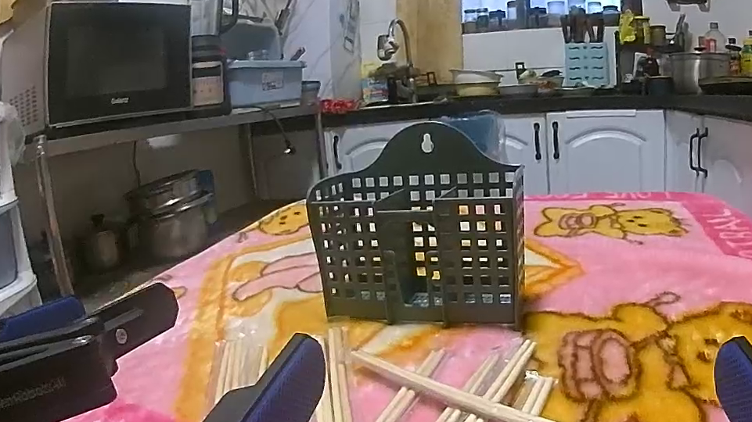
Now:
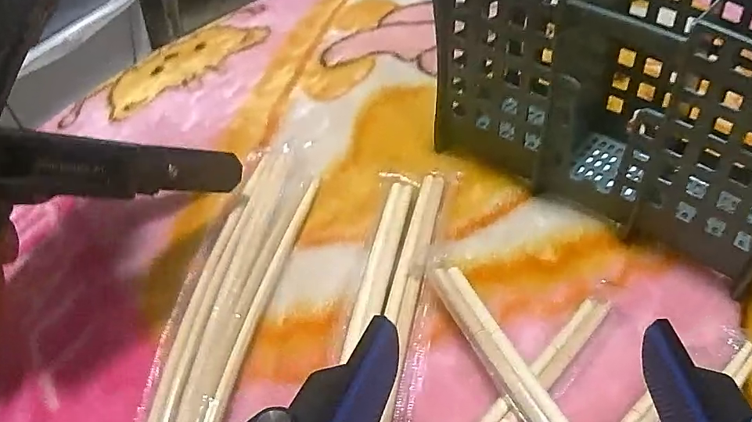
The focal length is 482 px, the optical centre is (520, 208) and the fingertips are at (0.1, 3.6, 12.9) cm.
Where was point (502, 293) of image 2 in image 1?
[389, 360]
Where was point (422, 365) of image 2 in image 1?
[357, 394]
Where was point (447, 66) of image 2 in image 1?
[325, 268]
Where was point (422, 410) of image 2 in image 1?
[362, 407]
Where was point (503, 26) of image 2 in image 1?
[349, 235]
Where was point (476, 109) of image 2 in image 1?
[345, 288]
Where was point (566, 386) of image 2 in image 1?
[435, 380]
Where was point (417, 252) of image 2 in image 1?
[337, 356]
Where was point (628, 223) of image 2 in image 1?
[444, 319]
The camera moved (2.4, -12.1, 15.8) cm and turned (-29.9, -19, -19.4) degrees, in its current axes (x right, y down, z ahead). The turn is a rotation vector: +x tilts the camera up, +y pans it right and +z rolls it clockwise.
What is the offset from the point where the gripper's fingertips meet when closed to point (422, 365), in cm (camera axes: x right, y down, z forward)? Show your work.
Same point in image 1: (357, 394)
Lens distortion: large, but it has little effect on this depth
With the camera's turn undone = (357, 394) rotated by (29.9, 19, 19.4) degrees = (520, 100)
Parallax in y = 100 - 365 = -265 px
Pixels from centre = 100 - 208 = -108 px
Depth = (focal length * move down - pixels from centre * move ahead) / parallax = (482 * (-12.1) - (-108) * 15.8) / (-265) = (-5832.2 - (-1706.4)) / (-265) = -4125.8 / (-265) = 15.6 cm
Right of the camera: about -3.3 cm
Down from the camera: about 5.3 cm
Offset = (right, down, depth) - fingertips = (-3.3, 5.3, 15.6) - (0.1, 3.6, 12.9) = (-3.4, 1.7, 2.7) cm
Between the fingers? no
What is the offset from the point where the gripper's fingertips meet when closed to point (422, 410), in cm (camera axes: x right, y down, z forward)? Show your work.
Same point in image 1: (362, 407)
Lens distortion: large, but it has little effect on this depth
With the camera's turn undone = (362, 407) rotated by (29.9, 19, 19.4) degrees = (521, 113)
Parallax in y = 113 - 410 = -297 px
Pixels from centre = 113 - 208 = -95 px
Depth = (focal length * move down - pixels from centre * move ahead) / parallax = (482 * (-12.1) - (-95) * 15.8) / (-297) = (-5832.2 - (-1501)) / (-297) = -4331.2 / (-297) = 14.6 cm
Right of the camera: about -3.2 cm
Down from the camera: about 6.7 cm
Offset = (right, down, depth) - fingertips = (-3.2, 6.7, 14.6) - (0.1, 3.6, 12.9) = (-3.3, 3.1, 1.7) cm
Between the fingers? no
